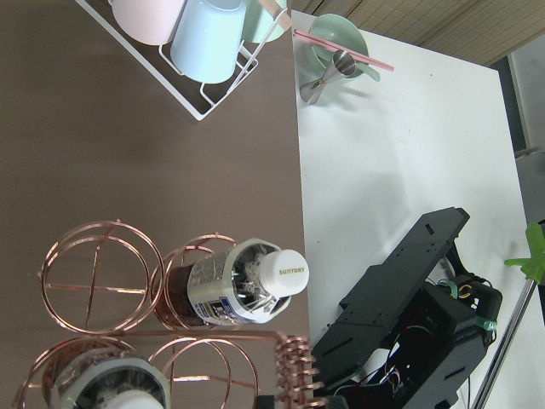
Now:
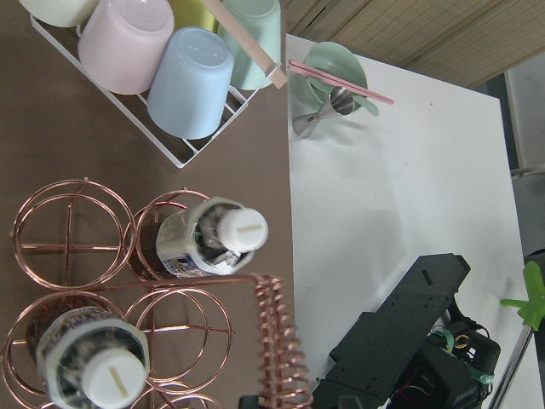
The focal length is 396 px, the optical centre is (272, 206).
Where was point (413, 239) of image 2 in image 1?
[417, 200]
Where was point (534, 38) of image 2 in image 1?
[535, 19]
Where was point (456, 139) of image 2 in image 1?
[456, 108]
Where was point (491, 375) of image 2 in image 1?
[494, 321]
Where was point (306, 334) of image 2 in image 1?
[316, 285]
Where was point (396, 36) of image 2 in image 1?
[399, 22]
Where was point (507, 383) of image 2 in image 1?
[511, 333]
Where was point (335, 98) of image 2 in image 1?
[338, 61]
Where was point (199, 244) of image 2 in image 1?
moved
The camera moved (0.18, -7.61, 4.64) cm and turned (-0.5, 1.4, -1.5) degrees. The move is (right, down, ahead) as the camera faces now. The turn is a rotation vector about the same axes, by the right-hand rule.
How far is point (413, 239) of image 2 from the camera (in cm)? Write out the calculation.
Same point in image 1: (417, 200)
Lens distortion: small
Without the rotation = (417, 200) rotated by (0.5, -1.4, 1.5) degrees = (406, 200)
Parallax in y = 200 - 239 = -39 px
Pixels from centre = 200 - 206 = -6 px
Depth = (focal length * move down - pixels from centre * move ahead) / parallax = (396 * (-7.61) - (-6) * 4.64) / (-39) = (-3013.56 - (-27.84)) / (-39) = -2985.72 / (-39) = 76.6 cm
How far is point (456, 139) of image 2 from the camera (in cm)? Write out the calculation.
Same point in image 1: (456, 108)
Lens distortion: small
Without the rotation = (456, 108) rotated by (0.5, -1.4, 1.5) degrees = (447, 110)
Parallax in y = 110 - 139 = -29 px
Pixels from centre = 110 - 206 = -96 px
Depth = (focal length * move down - pixels from centre * move ahead) / parallax = (396 * (-7.61) - (-96) * 4.64) / (-29) = (-3013.56 - (-445.44)) / (-29) = -2568.12 / (-29) = 88.6 cm
